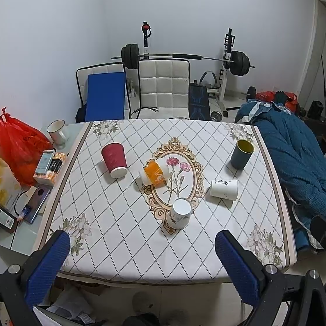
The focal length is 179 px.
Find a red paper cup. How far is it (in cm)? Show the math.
Pixel: (114, 160)
Endpoints: (110, 143), (119, 178)
Size in the image = sqrt((119 - 110)^2 + (178 - 143)^2) = 36 px
Physical size: about 12.9 cm
Distance = focal length * physical size / size in the image = 179 * 12.9 / 36 = 64.1 cm
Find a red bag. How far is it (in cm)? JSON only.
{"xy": [19, 145], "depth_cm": 58.2}
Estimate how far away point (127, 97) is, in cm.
134.8
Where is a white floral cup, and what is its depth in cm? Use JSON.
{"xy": [180, 213], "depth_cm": 45.1}
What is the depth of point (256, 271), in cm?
6.4
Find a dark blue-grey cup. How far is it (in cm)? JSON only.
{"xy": [241, 154], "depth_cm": 55.2}
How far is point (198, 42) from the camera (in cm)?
166.5
